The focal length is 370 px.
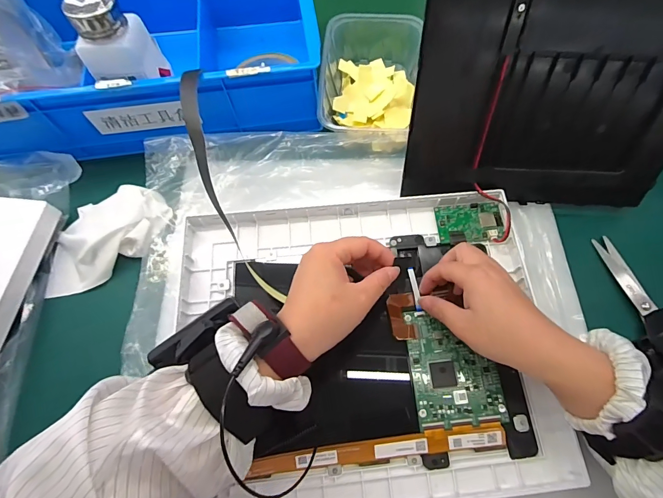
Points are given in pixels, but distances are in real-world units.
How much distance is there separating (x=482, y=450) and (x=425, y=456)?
44 mm

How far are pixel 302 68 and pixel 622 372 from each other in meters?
0.350

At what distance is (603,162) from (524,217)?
0.269ft

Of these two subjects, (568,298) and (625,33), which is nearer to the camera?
(625,33)

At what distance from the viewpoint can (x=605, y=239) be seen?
1.136ft

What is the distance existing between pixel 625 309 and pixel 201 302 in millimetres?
386

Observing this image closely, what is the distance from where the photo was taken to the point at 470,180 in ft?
1.117

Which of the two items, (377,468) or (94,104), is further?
(94,104)

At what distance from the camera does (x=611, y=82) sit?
10.98 inches

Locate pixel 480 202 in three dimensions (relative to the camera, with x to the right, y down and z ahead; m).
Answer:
(0.149, -0.046, 0.354)

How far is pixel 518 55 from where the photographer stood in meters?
0.270

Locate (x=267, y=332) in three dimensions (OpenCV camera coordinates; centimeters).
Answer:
(-3.8, 5.1, 22.7)

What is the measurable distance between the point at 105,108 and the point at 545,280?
444 millimetres

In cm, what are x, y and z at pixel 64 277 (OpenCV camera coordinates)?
(-24.9, 2.8, 37.1)

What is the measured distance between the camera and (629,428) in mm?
201

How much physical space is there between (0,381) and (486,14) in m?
0.467

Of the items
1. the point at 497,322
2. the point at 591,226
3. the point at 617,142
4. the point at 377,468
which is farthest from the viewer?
the point at 591,226

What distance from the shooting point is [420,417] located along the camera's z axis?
271 mm

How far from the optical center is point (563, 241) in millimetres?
342

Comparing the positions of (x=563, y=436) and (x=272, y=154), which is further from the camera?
(x=272, y=154)

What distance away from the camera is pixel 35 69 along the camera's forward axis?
0.380 meters

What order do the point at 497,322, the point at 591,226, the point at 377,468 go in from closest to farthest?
the point at 497,322
the point at 377,468
the point at 591,226

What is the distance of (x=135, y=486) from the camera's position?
20.4cm
